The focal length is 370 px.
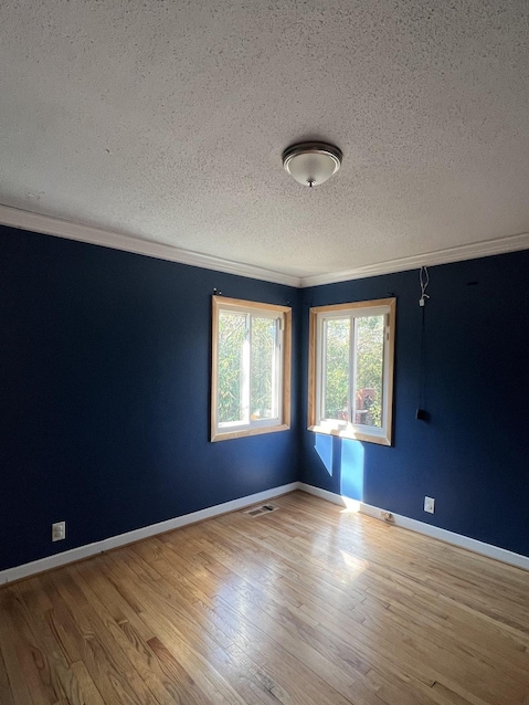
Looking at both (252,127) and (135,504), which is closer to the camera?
(252,127)

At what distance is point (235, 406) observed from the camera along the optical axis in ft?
12.9

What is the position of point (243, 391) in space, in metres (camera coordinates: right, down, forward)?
(-0.21, 0.44, 4.00)

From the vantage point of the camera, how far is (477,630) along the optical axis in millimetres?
1972

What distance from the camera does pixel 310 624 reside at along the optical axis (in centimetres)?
203

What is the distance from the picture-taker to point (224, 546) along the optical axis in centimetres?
299

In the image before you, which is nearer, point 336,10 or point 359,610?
point 336,10

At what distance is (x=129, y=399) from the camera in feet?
10.3

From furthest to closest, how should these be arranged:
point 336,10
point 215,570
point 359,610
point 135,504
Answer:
point 135,504, point 215,570, point 359,610, point 336,10

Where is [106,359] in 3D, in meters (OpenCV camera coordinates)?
(-1.23, 0.08, 3.01)

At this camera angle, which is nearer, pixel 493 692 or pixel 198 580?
pixel 493 692

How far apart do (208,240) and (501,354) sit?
8.20 ft

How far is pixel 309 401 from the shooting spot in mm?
4305

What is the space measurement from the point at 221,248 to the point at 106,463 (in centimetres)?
202

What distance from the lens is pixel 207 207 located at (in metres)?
2.49

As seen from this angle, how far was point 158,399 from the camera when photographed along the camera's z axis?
3.30 m

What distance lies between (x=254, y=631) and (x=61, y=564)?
1593 mm

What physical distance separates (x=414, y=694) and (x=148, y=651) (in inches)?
51.6

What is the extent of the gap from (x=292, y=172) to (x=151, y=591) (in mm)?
2616

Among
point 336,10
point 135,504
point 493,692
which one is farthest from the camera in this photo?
point 135,504

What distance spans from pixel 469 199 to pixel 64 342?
2844 mm

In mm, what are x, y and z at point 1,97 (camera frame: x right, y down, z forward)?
(-976, -938, 1530)

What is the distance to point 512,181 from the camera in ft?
6.50
